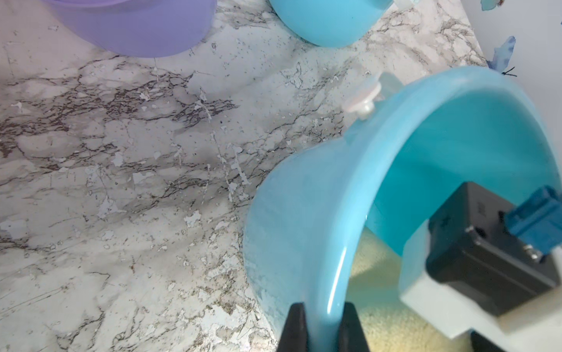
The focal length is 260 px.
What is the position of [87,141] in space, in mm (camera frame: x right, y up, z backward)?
(-169, 29, -255)

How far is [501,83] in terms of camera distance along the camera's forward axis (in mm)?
121

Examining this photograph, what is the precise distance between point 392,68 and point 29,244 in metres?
0.462

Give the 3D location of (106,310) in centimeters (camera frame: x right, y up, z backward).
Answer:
(-13.8, -10.1, -23.4)

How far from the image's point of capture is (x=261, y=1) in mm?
345

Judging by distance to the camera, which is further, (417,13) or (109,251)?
(417,13)

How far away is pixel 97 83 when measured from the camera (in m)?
0.268

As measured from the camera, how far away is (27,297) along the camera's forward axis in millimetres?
224

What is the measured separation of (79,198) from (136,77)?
117mm

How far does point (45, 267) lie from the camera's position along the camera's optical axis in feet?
0.754

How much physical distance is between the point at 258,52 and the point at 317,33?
0.078 metres

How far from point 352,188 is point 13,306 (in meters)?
0.269

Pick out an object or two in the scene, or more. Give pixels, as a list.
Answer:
- pale yellow cloth (403,332)

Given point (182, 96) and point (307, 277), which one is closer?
point (307, 277)

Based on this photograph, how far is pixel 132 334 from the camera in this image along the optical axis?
0.236 meters

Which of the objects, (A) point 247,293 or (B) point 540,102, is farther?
(B) point 540,102

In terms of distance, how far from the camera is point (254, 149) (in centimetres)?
30.0

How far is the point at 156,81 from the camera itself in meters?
0.284
